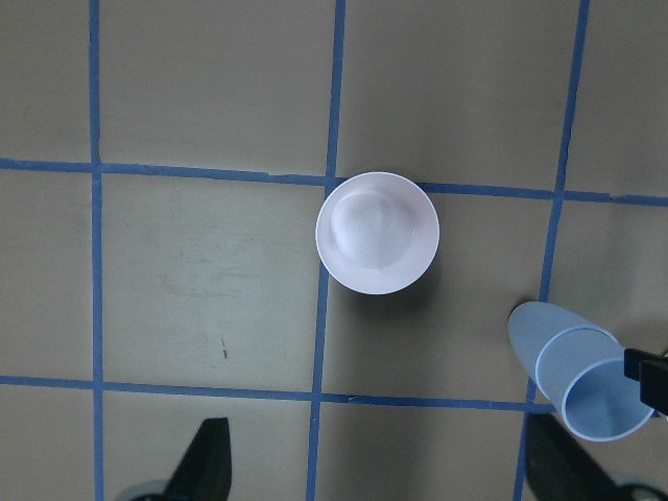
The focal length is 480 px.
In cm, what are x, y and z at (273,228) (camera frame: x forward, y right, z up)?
(50.7, -6.8, 2.3)

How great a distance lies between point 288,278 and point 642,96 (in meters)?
0.410

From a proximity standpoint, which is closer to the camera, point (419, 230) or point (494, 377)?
point (419, 230)

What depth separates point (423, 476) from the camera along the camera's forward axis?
0.554 m

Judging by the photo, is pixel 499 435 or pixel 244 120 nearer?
pixel 244 120

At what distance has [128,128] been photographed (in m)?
0.489

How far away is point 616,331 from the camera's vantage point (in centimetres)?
53.0

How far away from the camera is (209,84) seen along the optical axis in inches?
19.04

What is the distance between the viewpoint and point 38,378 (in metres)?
0.529

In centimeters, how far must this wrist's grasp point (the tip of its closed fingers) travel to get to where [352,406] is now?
39.6

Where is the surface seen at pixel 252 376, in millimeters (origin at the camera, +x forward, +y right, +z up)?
(532, -95, -140)

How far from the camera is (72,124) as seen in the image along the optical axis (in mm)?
488

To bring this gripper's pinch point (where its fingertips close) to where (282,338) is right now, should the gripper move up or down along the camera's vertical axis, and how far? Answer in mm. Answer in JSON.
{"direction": "down", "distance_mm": 39}

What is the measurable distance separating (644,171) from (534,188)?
0.116 metres

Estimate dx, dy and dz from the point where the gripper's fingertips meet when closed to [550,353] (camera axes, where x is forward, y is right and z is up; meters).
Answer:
(0.255, 0.171, -0.031)

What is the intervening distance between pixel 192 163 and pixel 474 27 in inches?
12.37

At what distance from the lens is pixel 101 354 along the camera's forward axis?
1.725ft

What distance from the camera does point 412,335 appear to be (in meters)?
0.527

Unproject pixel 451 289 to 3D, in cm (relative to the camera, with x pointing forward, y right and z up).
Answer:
(52.0, 12.1, -4.3)

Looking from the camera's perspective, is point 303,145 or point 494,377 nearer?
point 303,145

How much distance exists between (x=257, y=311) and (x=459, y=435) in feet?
0.880

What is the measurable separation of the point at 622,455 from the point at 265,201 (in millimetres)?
497

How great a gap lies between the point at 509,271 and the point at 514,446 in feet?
0.668

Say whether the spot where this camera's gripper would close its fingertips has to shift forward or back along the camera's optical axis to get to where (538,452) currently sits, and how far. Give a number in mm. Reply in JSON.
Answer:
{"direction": "back", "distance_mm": 24}

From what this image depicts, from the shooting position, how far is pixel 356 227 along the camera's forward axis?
1.659ft
